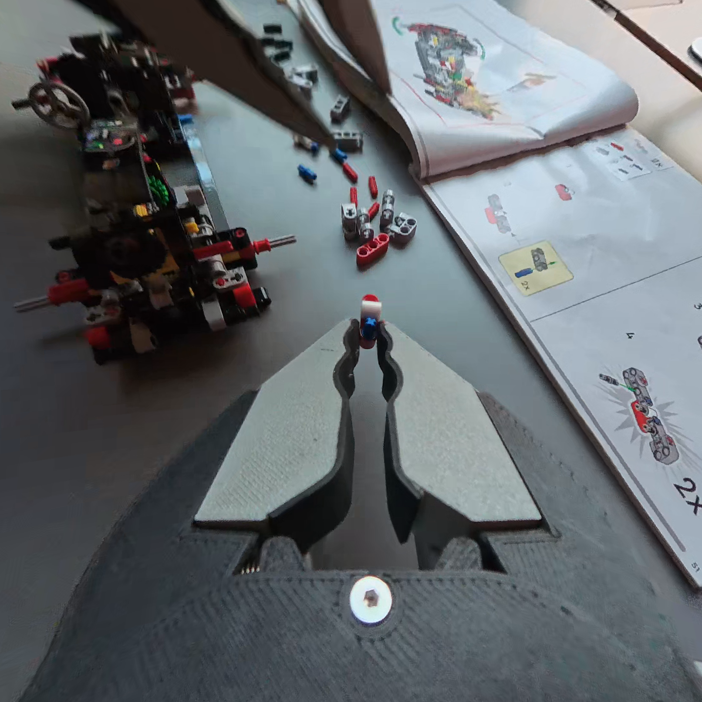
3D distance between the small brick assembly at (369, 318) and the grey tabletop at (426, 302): 7.0 cm
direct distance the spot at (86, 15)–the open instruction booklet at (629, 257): 47.7 cm
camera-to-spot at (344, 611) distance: 4.8 cm
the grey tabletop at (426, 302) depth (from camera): 19.9 cm
